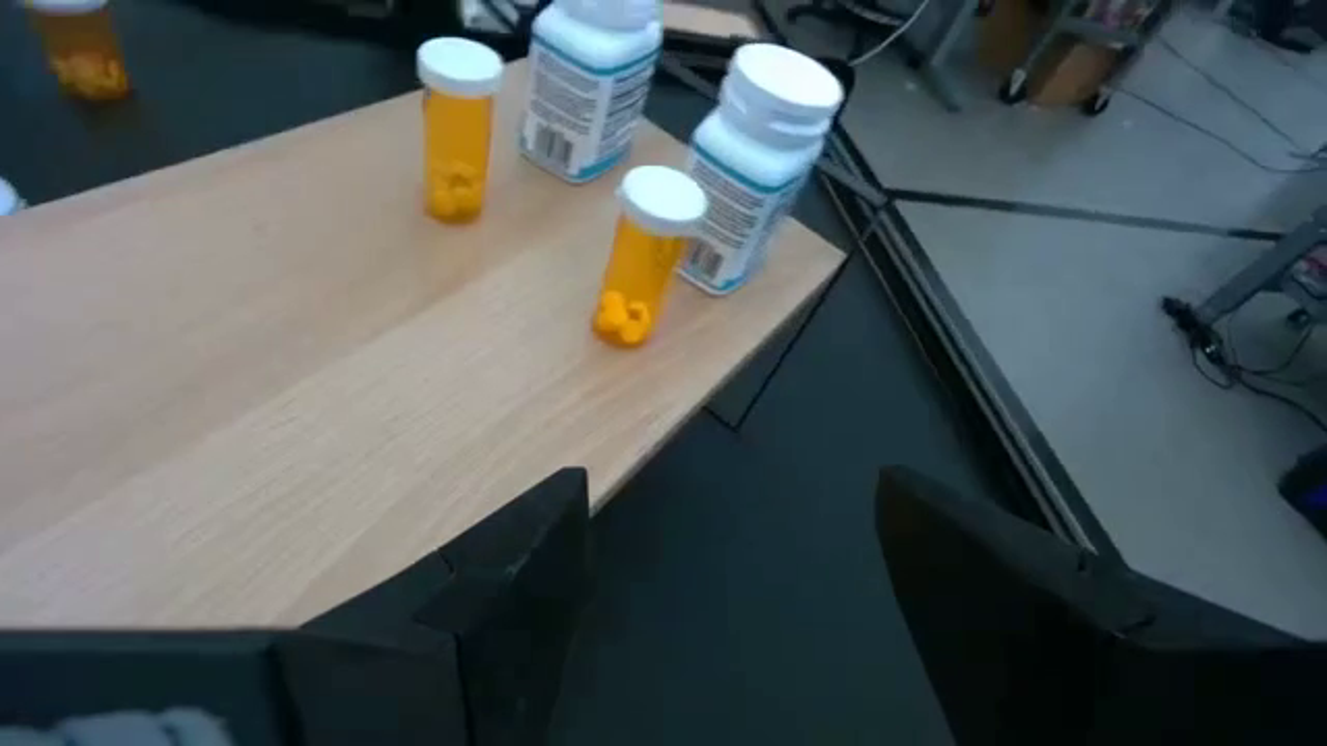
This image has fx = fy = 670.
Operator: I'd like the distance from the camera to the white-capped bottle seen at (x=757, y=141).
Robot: 9.0 inches
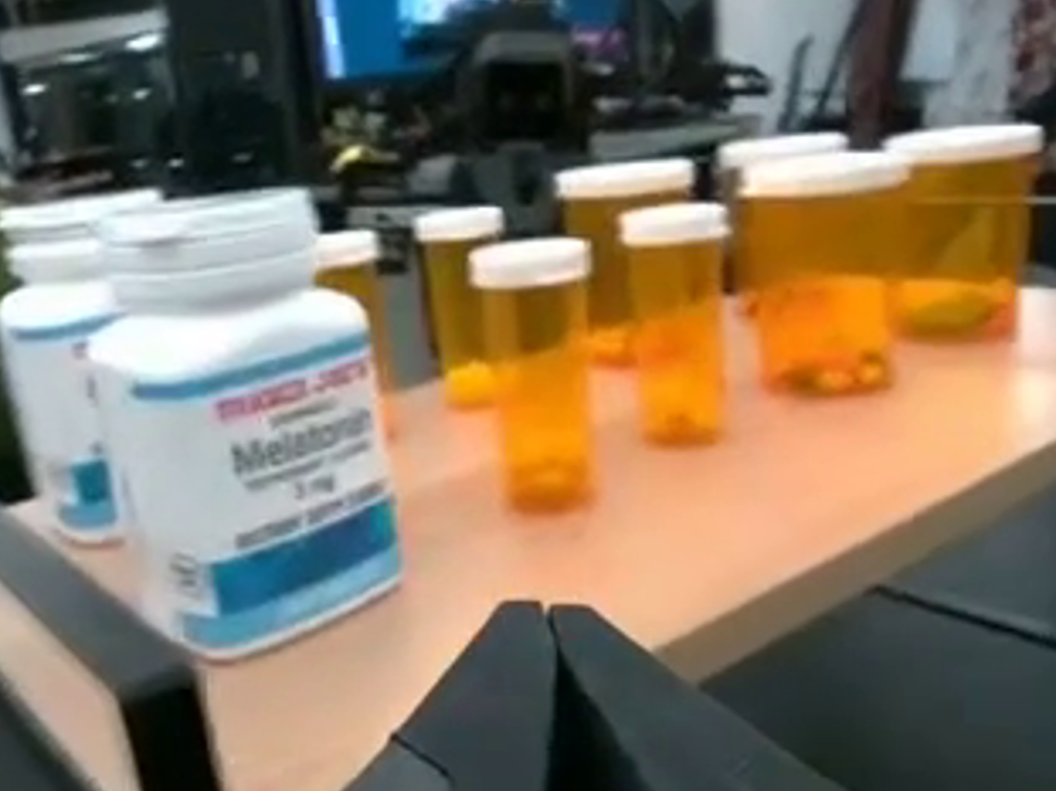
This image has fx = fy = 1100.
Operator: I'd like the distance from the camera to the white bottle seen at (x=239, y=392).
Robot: 7.7 inches
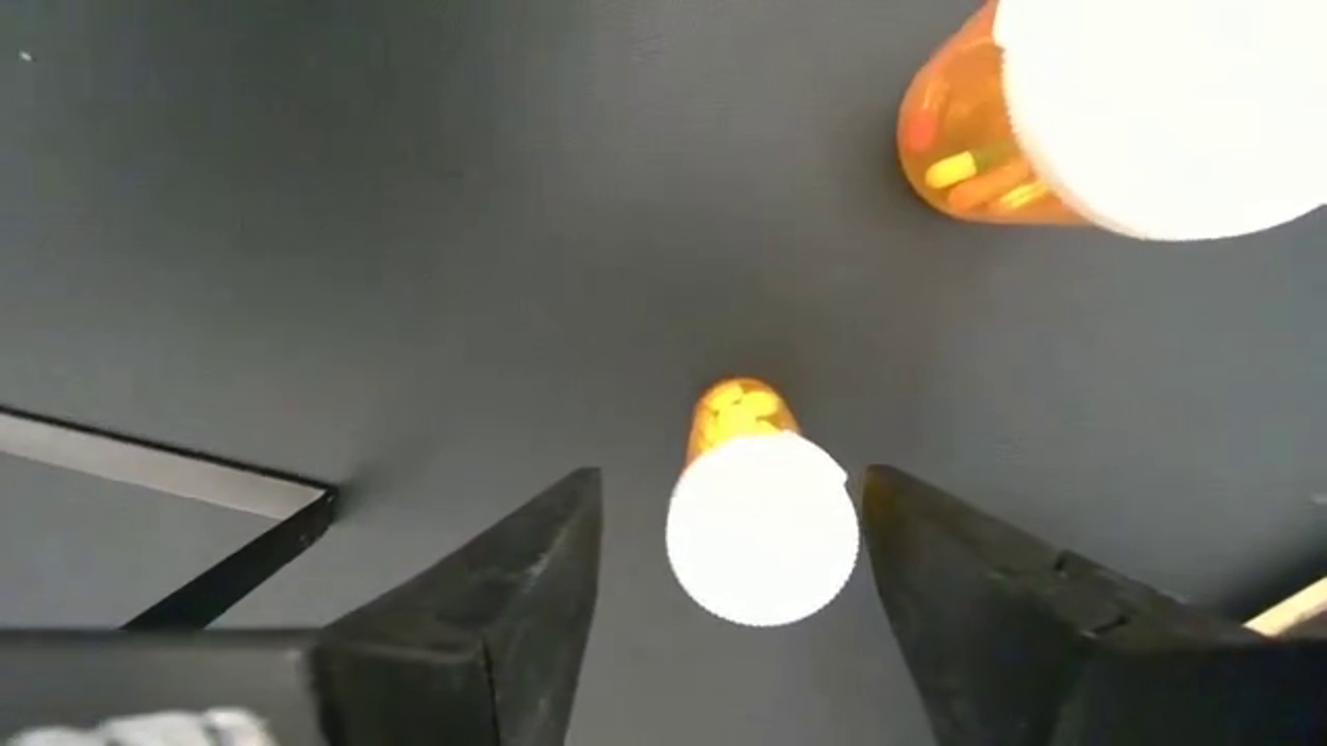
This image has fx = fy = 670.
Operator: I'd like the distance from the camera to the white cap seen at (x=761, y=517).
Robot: 3.5 inches
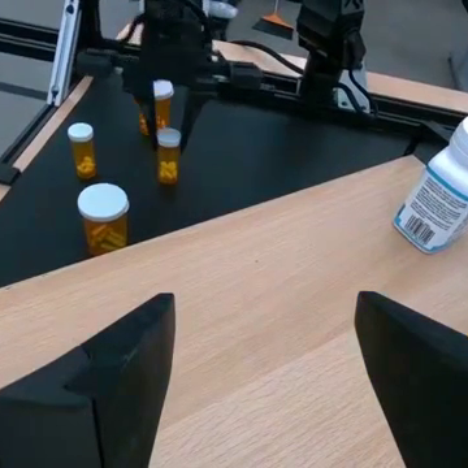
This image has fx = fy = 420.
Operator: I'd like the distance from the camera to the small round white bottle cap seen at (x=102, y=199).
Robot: 15.4 inches
